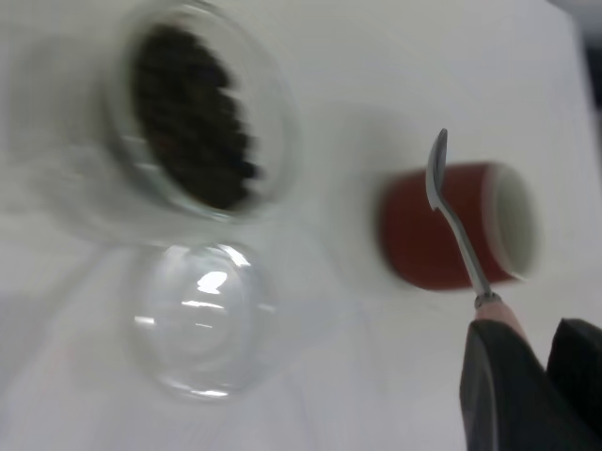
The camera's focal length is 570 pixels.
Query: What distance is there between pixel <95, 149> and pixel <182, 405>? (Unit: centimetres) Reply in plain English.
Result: The actual distance between pixel <95, 149> and pixel <182, 405> is close to 13.6 cm.
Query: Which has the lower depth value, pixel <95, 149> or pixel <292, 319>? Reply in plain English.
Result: Between pixel <292, 319> and pixel <95, 149>, the nearer to the camera turns out to be pixel <95, 149>.
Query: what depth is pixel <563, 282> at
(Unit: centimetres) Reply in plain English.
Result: Relative to the camera, pixel <563, 282> sits at a depth of 70.5 cm.
